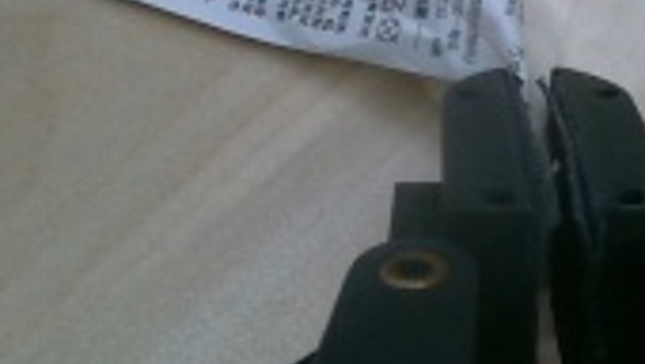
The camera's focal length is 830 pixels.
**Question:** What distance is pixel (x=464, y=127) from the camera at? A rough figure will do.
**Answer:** 9 centimetres from the camera.

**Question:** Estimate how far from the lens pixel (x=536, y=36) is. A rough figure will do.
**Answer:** The depth is 11 centimetres.

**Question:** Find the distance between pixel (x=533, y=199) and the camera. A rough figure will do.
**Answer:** It's 7 centimetres away.

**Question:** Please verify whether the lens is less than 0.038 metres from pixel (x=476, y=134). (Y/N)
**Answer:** N

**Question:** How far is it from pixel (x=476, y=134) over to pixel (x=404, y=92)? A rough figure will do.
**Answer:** Estimated: 3 centimetres.

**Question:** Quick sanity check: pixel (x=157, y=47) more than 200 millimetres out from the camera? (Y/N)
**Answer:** N

